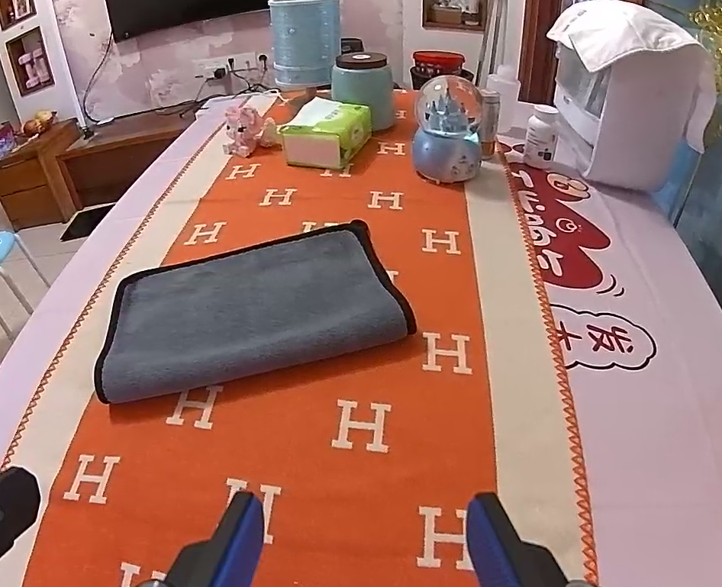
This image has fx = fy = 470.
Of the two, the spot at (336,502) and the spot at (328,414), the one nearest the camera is the spot at (336,502).
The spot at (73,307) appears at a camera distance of 50 cm.
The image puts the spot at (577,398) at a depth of 38 cm.
